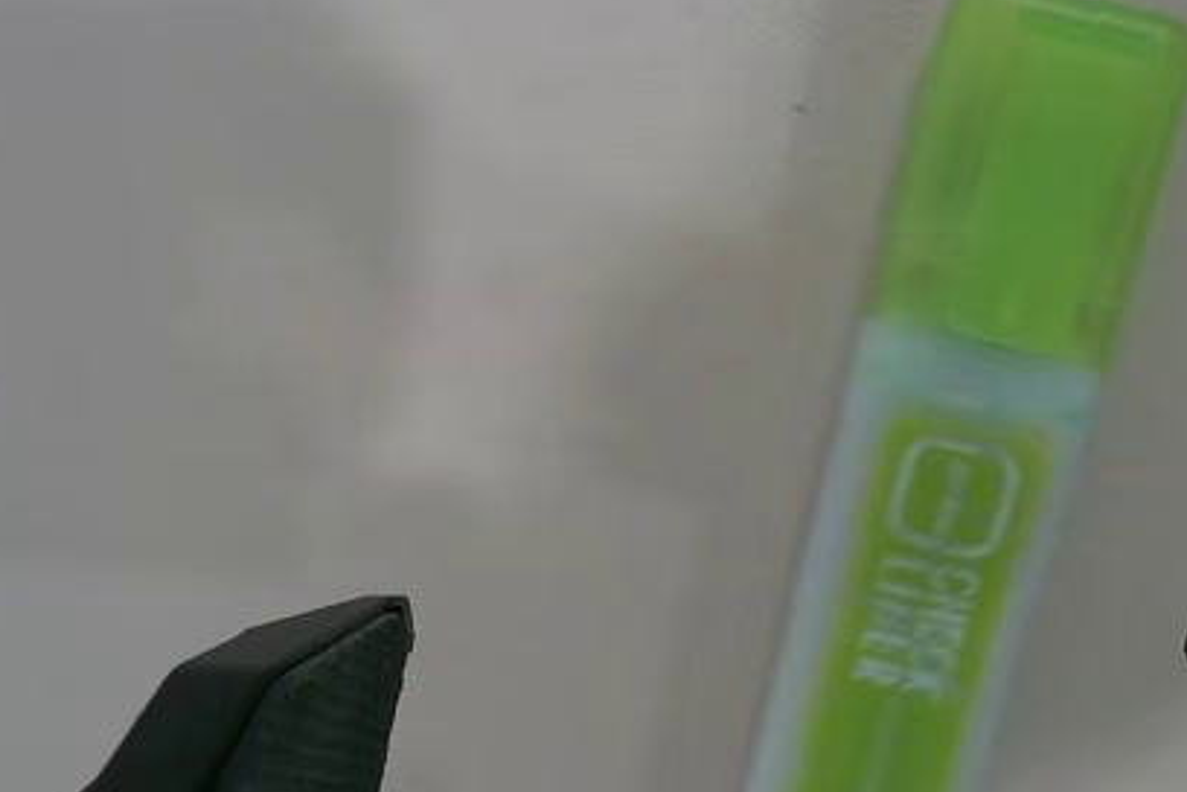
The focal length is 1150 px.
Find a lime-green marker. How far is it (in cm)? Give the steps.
Pixel: (1040, 138)
Opposite edges: (826, 461), (1058, 528)
Size in pixels = √((1058 - 826)² + (528 - 461)²) = 241 px
Physical size ≈ 2.5 cm
Depth = focal length × physical size / size in pixels = 1150 × 2.5 / 241 = 11.9 cm
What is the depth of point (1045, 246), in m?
0.11
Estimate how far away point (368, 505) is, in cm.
13.4
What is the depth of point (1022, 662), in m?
0.13
